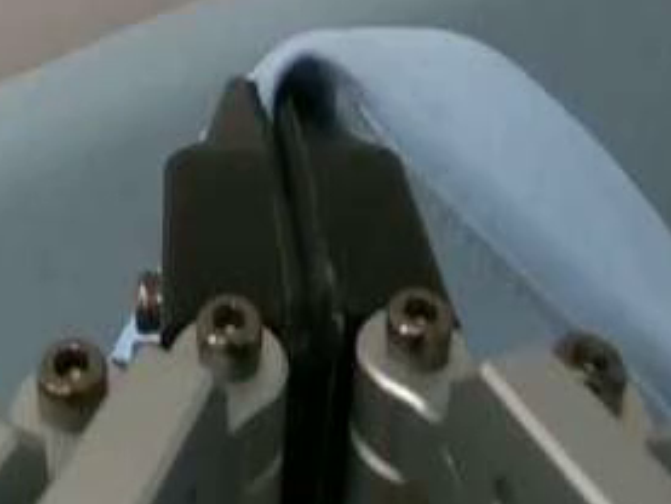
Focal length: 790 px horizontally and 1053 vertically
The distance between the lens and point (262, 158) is 13.0 cm.
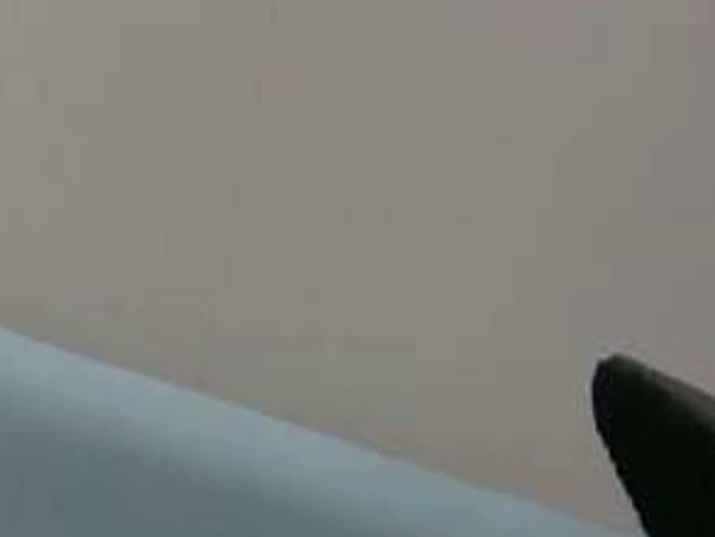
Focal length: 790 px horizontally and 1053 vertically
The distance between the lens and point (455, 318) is 81.2 cm.
